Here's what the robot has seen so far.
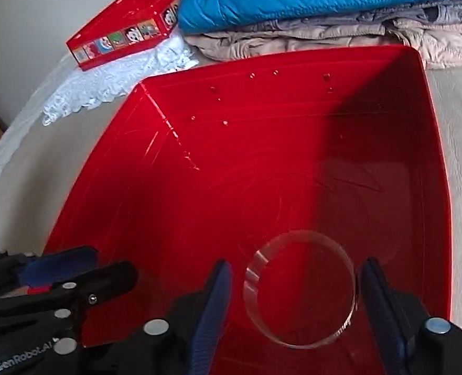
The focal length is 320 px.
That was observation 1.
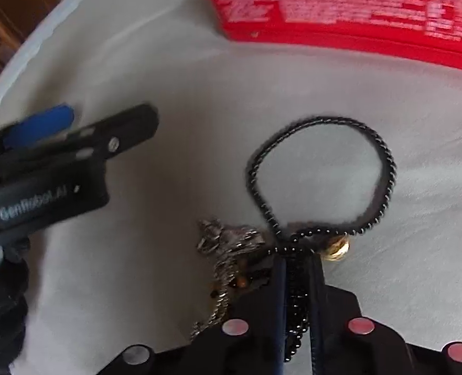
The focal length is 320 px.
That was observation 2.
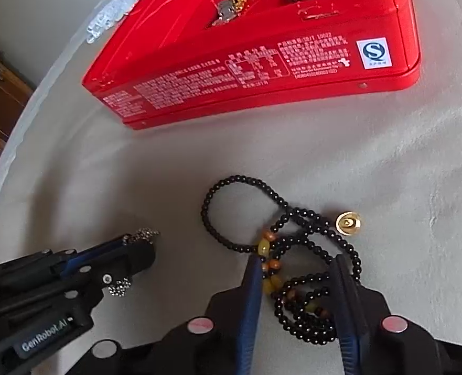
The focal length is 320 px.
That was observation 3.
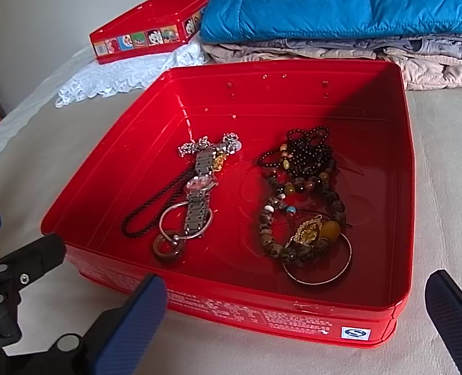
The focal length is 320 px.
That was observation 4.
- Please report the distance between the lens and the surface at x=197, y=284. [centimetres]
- It's 15.4 cm away.
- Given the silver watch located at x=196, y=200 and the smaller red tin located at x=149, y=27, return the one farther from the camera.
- Looks like the smaller red tin.
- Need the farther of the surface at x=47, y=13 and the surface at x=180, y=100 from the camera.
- Probably the surface at x=47, y=13.
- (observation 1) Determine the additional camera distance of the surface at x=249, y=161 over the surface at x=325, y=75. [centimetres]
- Around 3.6 cm deeper.
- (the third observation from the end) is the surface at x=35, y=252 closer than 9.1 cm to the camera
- no
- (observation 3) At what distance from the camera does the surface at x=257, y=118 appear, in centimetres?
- The camera is 20.3 cm from the surface at x=257, y=118.
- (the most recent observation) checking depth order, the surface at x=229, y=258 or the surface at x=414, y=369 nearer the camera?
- Pretty sure it's the surface at x=414, y=369.
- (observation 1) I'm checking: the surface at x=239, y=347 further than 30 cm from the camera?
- no
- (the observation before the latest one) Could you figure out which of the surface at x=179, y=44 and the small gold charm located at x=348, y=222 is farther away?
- That would be the surface at x=179, y=44.
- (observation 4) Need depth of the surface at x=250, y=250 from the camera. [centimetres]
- The surface at x=250, y=250 sits about 23.6 cm away.
